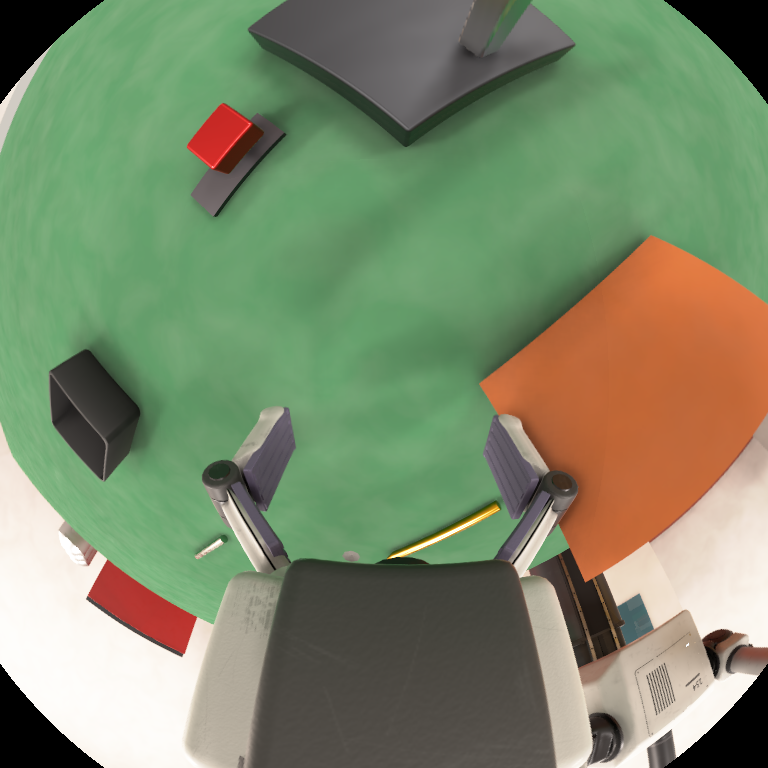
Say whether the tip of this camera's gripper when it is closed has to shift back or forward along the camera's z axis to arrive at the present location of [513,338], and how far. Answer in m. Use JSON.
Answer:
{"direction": "forward", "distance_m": 0.021}

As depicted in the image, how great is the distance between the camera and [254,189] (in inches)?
4.64

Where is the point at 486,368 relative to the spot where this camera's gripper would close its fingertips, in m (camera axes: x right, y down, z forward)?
(0.058, -0.032, 0.030)

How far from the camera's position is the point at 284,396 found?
17.7 cm

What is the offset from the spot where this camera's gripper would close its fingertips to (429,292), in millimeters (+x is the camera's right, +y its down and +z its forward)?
(20, -71, 11)

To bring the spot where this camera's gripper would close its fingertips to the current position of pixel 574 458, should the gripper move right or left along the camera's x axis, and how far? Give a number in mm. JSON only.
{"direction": "right", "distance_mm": 79}

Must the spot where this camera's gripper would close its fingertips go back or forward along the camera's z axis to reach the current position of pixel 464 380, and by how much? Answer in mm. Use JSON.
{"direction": "forward", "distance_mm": 34}

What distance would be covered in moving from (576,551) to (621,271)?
0.15 meters

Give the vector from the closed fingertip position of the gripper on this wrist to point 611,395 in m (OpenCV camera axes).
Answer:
(0.099, -0.018, -0.033)

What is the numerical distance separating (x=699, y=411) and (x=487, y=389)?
0.12m

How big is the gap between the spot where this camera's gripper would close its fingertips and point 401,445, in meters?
0.06

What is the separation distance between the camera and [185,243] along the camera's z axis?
12.9 cm

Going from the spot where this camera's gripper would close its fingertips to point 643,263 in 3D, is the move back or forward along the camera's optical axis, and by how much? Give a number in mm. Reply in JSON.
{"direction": "back", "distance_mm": 25}

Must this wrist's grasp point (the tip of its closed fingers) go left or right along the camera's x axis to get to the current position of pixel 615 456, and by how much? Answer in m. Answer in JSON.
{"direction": "right", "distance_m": 0.092}

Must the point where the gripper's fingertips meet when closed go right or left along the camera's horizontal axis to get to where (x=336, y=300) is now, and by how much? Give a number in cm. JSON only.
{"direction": "left", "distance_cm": 2.9}

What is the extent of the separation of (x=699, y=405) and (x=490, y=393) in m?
0.11

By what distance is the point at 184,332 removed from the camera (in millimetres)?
156

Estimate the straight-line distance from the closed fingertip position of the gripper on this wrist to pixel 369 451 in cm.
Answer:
6.8

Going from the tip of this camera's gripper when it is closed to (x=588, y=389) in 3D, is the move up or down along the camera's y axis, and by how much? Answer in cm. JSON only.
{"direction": "up", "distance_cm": 2.0}

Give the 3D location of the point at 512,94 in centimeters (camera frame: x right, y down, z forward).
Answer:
(7.0, -15.8, 8.7)
